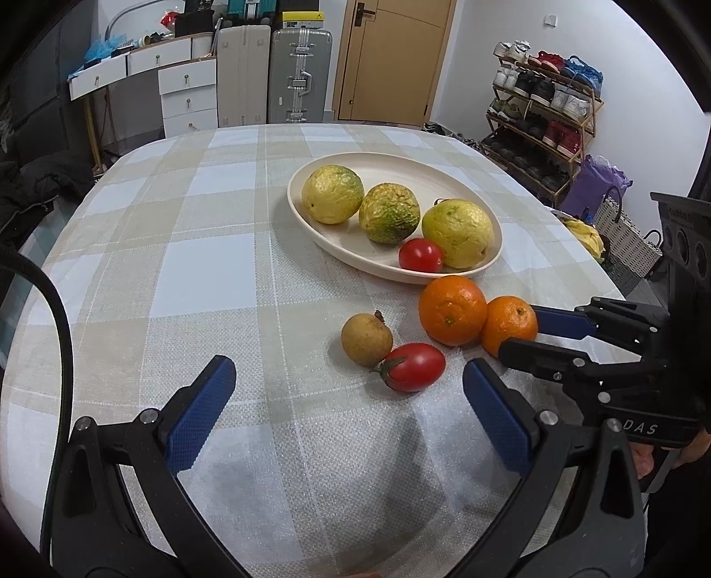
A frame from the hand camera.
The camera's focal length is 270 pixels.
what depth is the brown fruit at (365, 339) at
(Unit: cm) 16.1
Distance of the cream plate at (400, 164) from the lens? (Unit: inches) 14.1
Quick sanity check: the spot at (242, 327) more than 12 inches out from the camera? No.
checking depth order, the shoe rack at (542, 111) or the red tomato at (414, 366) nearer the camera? red tomato
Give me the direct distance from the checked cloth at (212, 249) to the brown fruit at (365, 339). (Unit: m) 0.166
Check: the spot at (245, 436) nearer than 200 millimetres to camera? Yes.
